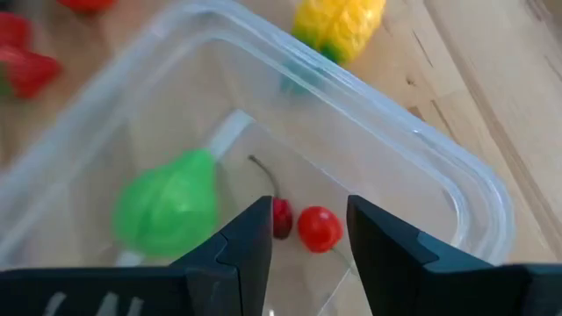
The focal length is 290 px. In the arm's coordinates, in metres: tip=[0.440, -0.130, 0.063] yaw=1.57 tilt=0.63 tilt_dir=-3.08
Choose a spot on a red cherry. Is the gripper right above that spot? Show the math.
Red cherry: pixel (320, 229)
Where the gripper would land: (307, 217)
Offset right in the image ≈ 0.007 m
Offset up in the image ≈ -0.006 m
Image right, in the arm's axes = (cos(yaw), sin(yaw)) = (cos(1.57), sin(1.57)) = (0.001, 1.000)
Image up, in the arm's axes = (-sin(yaw), cos(yaw)) = (-1.000, 0.001)
Move = offset right * image right + offset up * image up = 0.007 * (0.001, 1.000) + (-0.006) * (-1.000, 0.001) = (0.006, 0.007) m
New position = tip + move = (0.440, -0.130) + (0.006, 0.007) = (0.446, -0.123) m
Length of the move = sqrt(0.006^2 + 0.007^2) = 0.009 m
Lined up (within 0.02 m)? 0.009 < 0.02, so yes
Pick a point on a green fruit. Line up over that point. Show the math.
Green fruit: pixel (164, 219)
Where the gripper would land: (307, 217)
Offset right in the image ≈ -0.071 m
Offset up in the image ≈ -0.002 m
Image right, in the arm's axes = (cos(yaw), sin(yaw)) = (cos(1.57), sin(1.57)) = (0.001, 1.000)
Image up, in the arm's axes = (-sin(yaw), cos(yaw)) = (-1.000, 0.001)
Move = offset right * image right + offset up * image up = -0.071 * (0.001, 1.000) + (-0.002) * (-1.000, 0.001) = (0.002, -0.071) m
New position = tip + move = (0.440, -0.130) + (0.002, -0.071) = (0.442, -0.201) m
Length of the move = sqrt(0.002^2 + (-0.071)^2) = 0.071 m
Already lined up (within 0.02 m)? 0.071 >= 0.02, so no
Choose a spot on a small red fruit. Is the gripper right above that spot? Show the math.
Small red fruit: pixel (32, 68)
Where the gripper would land: (307, 217)
Offset right in the image ≈ -0.177 m
Offset up in the image ≈ 0.095 m
Image right, in the arm's axes = (cos(yaw), sin(yaw)) = (cos(1.57), sin(1.57)) = (0.001, 1.000)
Image up, in the arm's axes = (-sin(yaw), cos(yaw)) = (-1.000, 0.001)
Move = offset right * image right + offset up * image up = -0.177 * (0.001, 1.000) + 0.095 * (-1.000, 0.001) = (-0.095, -0.177) m
New position = tip + move = (0.440, -0.130) + (-0.095, -0.177) = (0.345, -0.307) m
Length of the move = sqrt((-0.095)^2 + (-0.177)^2) = 0.201 m
Lined up (within 0.02 m)? 0.201 >= 0.02, so no
